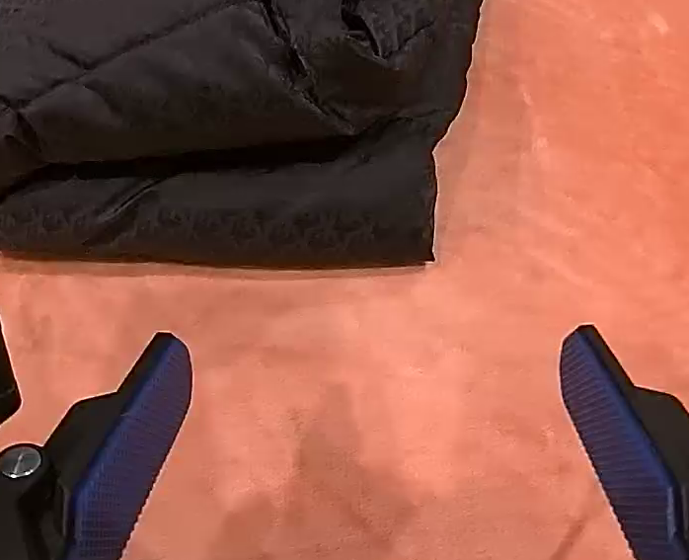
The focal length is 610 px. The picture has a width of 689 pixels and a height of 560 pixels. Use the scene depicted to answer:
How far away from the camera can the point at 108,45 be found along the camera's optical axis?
0.700ft

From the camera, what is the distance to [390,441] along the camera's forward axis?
0.223 m

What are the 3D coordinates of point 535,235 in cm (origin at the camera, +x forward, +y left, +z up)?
(27.1, -8.8, 1.9)

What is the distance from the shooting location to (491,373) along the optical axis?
23.6 centimetres

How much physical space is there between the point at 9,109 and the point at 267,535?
0.632 feet

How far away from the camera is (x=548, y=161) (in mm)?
295

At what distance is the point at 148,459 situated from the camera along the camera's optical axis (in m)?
0.097

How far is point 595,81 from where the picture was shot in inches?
12.95

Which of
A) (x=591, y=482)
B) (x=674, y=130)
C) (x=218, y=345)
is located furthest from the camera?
(x=674, y=130)

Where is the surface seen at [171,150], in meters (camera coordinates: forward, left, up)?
(0.231, 0.069, 0.050)

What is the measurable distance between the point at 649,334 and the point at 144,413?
216mm

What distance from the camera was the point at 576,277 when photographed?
257mm

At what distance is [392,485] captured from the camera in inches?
8.42

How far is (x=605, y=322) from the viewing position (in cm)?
24.4

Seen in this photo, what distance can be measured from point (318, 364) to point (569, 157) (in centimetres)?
16.8

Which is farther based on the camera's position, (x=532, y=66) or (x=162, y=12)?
(x=532, y=66)

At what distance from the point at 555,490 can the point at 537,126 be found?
192 mm

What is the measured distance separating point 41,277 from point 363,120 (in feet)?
0.550

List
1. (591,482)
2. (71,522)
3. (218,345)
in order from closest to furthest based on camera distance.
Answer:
1. (71,522)
2. (591,482)
3. (218,345)

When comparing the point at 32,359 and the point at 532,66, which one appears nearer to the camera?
the point at 32,359

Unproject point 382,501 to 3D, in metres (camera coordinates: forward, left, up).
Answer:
(0.210, -0.013, -0.080)

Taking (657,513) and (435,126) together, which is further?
(435,126)

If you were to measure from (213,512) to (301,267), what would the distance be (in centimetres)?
11.1
